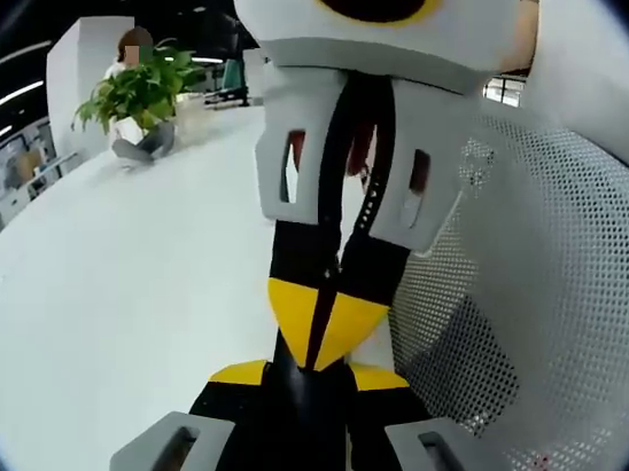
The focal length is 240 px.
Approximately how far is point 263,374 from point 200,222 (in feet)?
0.657

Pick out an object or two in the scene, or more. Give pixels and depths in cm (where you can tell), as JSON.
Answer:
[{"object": "white mesh chair", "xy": [552, 291]}, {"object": "plant", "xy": [140, 92], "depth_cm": 39.4}, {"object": "person", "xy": [122, 62]}, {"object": "white bench", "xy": [105, 291]}]

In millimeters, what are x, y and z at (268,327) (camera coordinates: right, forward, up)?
(-30, 146, -59)

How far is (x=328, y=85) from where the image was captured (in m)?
0.070

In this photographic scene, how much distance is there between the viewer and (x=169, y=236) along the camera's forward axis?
224mm

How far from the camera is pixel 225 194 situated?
301 millimetres

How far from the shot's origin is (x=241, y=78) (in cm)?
143.1

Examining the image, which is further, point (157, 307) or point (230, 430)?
point (157, 307)

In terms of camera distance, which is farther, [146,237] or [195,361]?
[146,237]

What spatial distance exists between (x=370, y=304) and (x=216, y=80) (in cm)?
599.3

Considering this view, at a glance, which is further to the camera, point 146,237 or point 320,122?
point 146,237

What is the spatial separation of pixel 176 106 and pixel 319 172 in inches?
23.57

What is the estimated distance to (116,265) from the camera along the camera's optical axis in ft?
0.607

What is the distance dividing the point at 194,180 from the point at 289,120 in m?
0.327

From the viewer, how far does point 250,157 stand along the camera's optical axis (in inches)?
16.71

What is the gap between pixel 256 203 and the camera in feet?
0.912

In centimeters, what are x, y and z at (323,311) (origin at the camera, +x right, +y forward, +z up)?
(0.4, 9.5, -3.1)

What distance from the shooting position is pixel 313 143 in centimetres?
7.7
